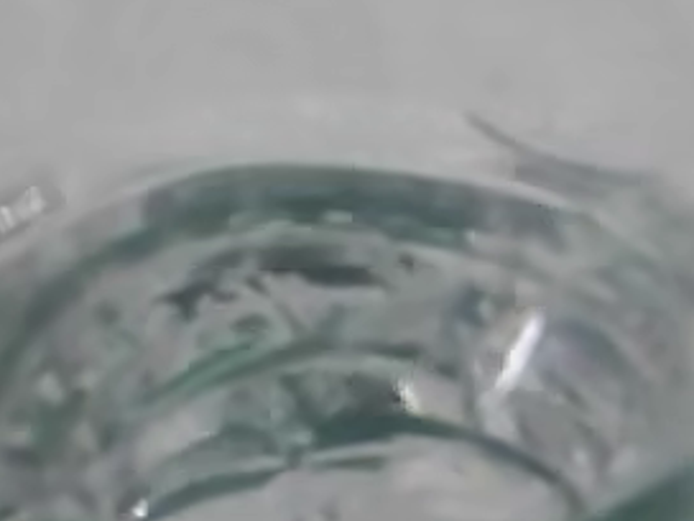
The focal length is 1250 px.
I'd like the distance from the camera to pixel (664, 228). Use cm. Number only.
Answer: 43
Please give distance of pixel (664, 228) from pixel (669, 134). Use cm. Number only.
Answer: 3
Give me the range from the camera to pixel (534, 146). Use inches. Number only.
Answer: 17
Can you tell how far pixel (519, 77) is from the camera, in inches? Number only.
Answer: 17
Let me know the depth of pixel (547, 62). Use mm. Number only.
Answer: 425
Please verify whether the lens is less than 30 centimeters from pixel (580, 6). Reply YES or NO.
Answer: NO
